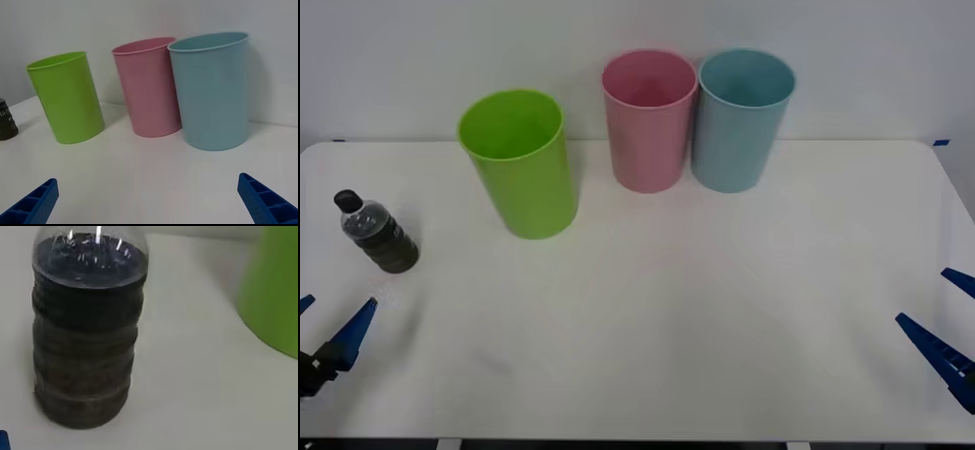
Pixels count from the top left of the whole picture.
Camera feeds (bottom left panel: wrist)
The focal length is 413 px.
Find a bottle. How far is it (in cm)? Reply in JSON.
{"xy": [85, 299], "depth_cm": 23.0}
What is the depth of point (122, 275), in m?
0.23
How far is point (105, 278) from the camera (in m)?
0.23
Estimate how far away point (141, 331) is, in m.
0.40
